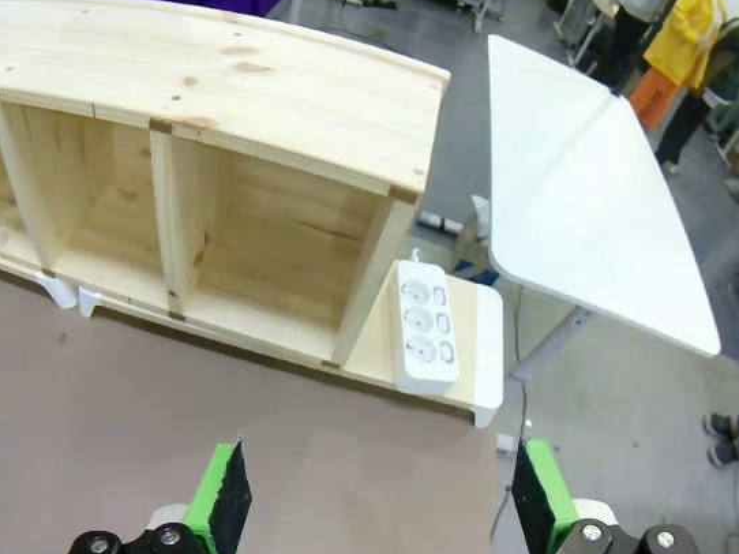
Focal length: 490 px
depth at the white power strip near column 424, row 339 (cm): 58.4
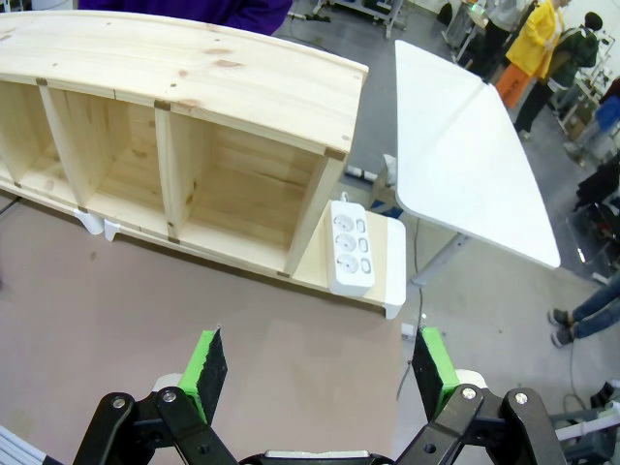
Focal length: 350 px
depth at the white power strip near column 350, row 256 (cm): 58.4
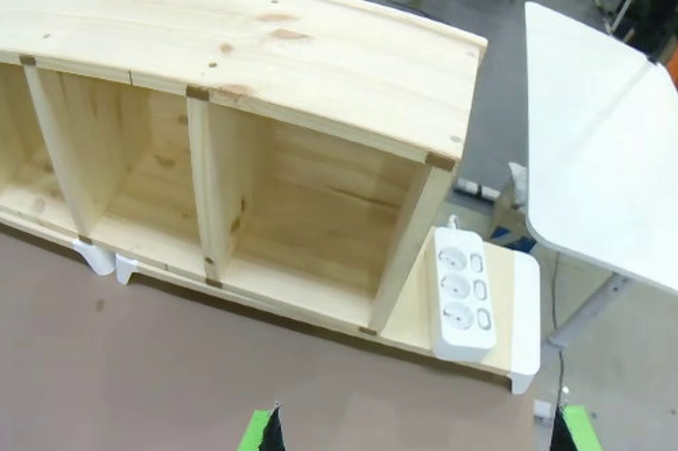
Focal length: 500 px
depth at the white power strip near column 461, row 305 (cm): 58.4
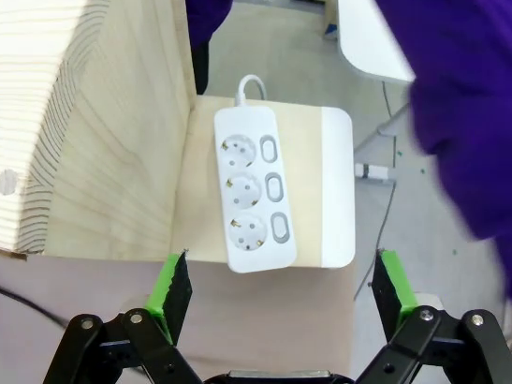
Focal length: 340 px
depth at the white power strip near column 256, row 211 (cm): 33.9
